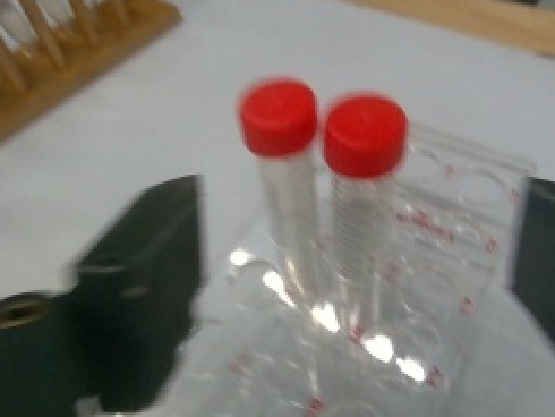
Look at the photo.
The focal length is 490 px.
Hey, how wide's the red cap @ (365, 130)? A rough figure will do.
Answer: Maybe 2 cm.
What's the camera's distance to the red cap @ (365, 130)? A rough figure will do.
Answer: 12 cm, roughly.
